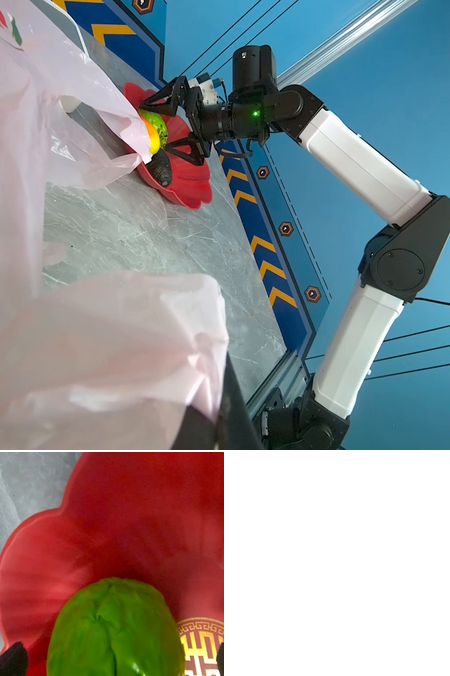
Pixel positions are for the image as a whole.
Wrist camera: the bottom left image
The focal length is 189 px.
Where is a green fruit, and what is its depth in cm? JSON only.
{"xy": [114, 651], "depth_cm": 7.7}
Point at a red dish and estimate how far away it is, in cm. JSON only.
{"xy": [211, 498], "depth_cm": 8.8}
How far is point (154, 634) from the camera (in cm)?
8.4
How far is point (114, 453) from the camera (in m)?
0.079
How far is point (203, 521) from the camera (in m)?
0.098
